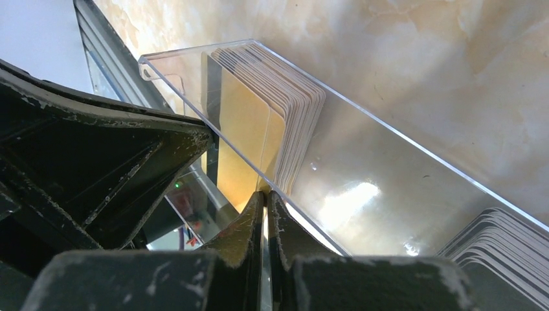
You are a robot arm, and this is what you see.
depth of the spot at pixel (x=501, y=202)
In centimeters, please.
Close to 9.4 centimeters.
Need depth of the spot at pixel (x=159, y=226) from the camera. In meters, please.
Maybe 0.289 meters.
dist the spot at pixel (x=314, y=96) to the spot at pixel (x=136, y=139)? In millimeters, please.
About 80 millimeters.
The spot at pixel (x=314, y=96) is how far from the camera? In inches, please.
4.9 inches or so.
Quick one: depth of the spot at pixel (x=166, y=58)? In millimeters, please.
Around 122 millimeters.
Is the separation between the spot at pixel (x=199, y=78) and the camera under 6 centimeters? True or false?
False.
